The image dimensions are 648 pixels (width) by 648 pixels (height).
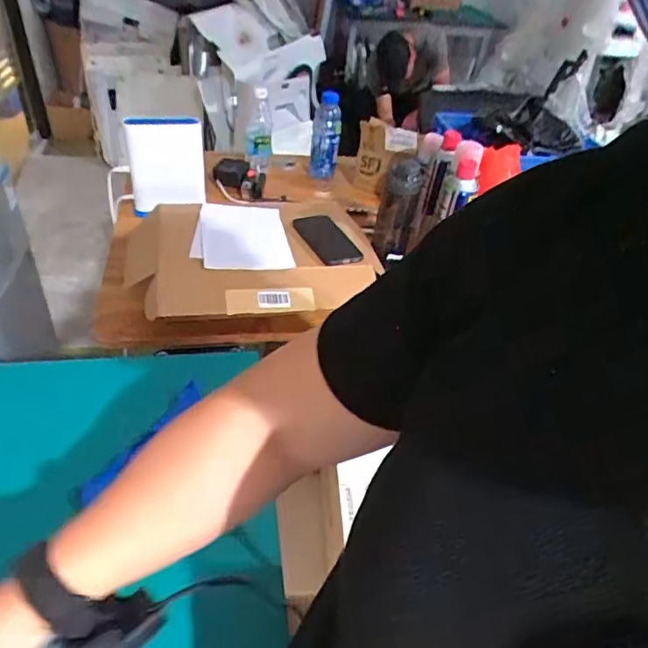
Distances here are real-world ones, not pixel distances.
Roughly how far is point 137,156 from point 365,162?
52.8cm

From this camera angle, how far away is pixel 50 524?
60.2 cm

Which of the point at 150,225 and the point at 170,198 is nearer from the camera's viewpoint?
the point at 150,225

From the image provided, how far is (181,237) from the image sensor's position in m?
0.984

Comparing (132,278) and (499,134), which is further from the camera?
(499,134)

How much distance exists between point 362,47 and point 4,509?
8.492 feet

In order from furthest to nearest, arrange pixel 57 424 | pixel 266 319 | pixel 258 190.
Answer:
pixel 258 190, pixel 266 319, pixel 57 424

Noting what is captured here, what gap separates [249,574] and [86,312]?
57.57 inches

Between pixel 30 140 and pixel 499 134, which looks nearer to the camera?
pixel 499 134

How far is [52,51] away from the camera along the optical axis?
212.1 centimetres

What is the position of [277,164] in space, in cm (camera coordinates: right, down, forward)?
(-11.6, -39.5, 129.1)

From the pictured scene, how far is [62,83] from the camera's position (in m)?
2.236

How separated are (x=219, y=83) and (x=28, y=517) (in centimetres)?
153.9

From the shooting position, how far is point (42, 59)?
216.0cm

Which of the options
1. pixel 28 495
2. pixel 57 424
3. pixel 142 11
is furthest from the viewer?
pixel 142 11

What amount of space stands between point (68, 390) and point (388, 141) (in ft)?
2.965

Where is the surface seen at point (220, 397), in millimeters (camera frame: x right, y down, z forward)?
(-73, 52, 367)

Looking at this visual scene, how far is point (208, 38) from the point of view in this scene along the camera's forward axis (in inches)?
67.90

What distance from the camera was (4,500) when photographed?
23.57 inches

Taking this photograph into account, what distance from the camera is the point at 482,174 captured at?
0.989 meters

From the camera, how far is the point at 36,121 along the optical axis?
2.089 metres

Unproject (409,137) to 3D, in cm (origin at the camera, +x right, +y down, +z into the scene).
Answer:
(20.6, -44.9, 126.1)

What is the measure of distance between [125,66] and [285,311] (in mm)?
1420
